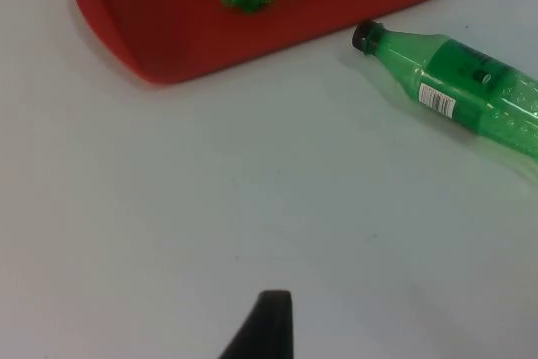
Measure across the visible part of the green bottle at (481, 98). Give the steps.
Actual size ≈ 5.9 cm
Edge pixels: (466, 127), (501, 63)
Size in pixels = √((501 - 466)² + (127 - 63)²) = 73 px
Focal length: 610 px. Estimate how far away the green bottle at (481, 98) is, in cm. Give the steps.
Distance from the camera = focal length × actual size / size in pixels = 610 × 5.9 / 73 = 49.3 cm
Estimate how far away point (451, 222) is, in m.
0.473
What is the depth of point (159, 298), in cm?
43.3
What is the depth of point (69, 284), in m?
0.440
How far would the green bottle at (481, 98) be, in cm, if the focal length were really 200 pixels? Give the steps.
Distance from the camera = focal length × actual size / size in pixels = 200 × 5.9 / 73 = 16.2 cm
